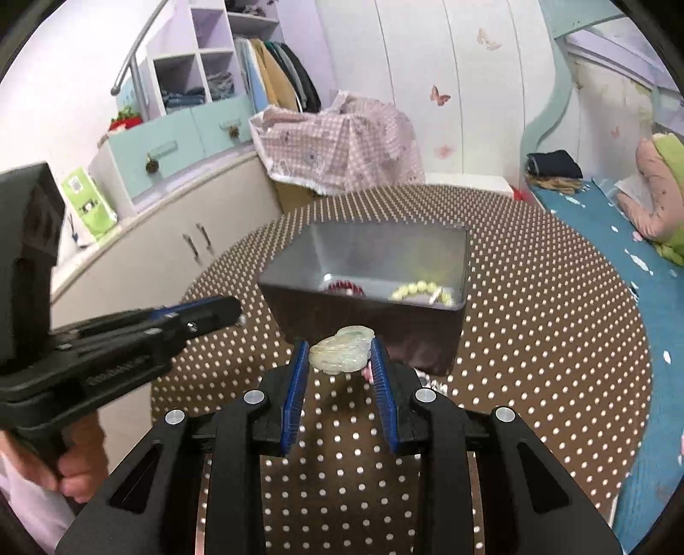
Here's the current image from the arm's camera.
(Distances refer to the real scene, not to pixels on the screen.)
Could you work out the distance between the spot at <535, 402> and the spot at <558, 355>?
About 5.0 cm
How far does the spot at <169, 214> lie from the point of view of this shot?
About 71.9 cm
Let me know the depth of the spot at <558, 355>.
About 14.9 cm
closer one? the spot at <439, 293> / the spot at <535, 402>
The spot at <535, 402>
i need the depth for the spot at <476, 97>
About 108.7 cm
